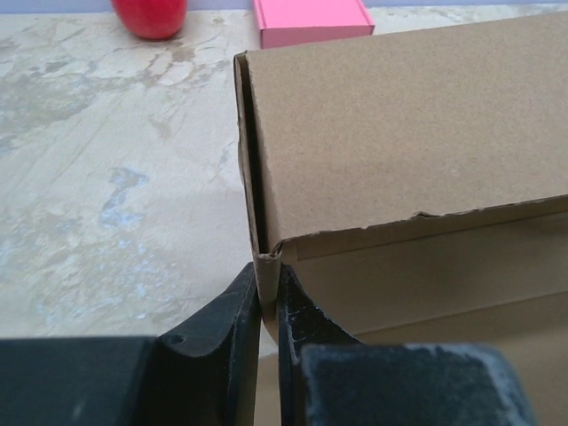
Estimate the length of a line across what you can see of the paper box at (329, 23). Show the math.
Physical span ~ 12.9 cm
Endpoints: (257, 23), (373, 23)
Span in pixels = 373 - 257 = 116 px
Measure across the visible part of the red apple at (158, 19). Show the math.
Physical span ~ 6.3 cm
Endpoints: (121, 19), (184, 19)
Span in pixels = 184 - 121 = 63 px
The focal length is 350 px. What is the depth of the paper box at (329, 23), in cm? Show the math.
Distance from the camera = focal length * physical span / span in pixels = 350 * 12.9 / 116 = 38.9 cm
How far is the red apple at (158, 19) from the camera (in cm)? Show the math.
Distance from the camera = focal length * physical span / span in pixels = 350 * 6.3 / 63 = 35.0 cm
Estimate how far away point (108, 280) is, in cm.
24.1
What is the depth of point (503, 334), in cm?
23.4
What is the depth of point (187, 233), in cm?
26.4
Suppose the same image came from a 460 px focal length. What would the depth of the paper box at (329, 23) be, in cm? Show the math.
Distance from the camera = focal length * physical span / span in pixels = 460 * 12.9 / 116 = 51.2 cm
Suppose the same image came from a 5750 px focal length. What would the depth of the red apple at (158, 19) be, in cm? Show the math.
Distance from the camera = focal length * physical span / span in pixels = 5750 * 6.3 / 63 = 575.0 cm
